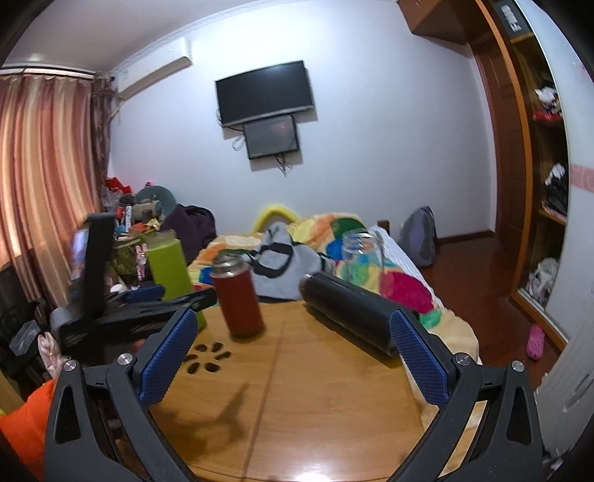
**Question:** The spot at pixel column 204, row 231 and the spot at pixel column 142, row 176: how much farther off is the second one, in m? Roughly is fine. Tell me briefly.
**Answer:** Looks like 0.7 metres.

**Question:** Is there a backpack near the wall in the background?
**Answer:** Yes, there is.

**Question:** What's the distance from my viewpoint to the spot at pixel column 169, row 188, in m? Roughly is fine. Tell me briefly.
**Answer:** That's 1.9 metres.

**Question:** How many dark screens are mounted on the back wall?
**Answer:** Two

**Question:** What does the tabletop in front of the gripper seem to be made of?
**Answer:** It seems to be made of wood.

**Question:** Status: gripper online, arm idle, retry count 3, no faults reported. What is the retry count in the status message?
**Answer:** 3

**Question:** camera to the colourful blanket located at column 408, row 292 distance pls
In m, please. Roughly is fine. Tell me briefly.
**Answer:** About 0.5 metres.

